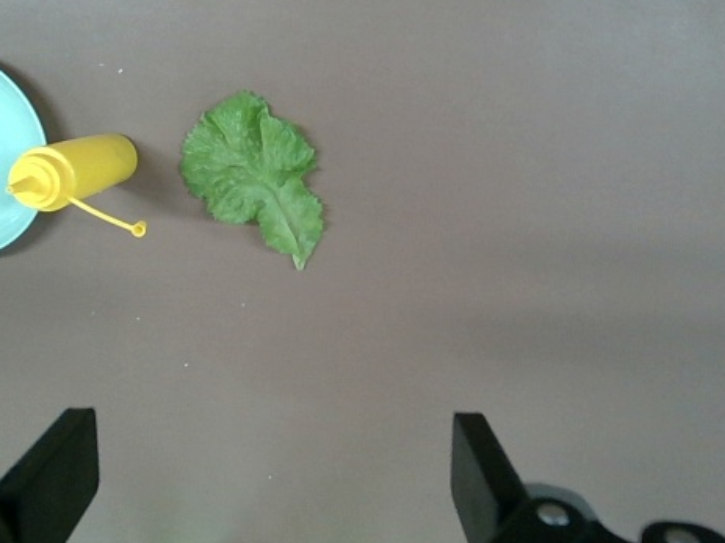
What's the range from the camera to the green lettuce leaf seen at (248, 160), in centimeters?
I'd say 55.5 centimeters.
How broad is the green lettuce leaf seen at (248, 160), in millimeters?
138 millimeters
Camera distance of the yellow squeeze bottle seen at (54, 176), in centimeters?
Depth: 42.8 centimeters.
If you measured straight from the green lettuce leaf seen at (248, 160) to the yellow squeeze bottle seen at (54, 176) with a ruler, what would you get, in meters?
About 0.178 meters, straight-line.
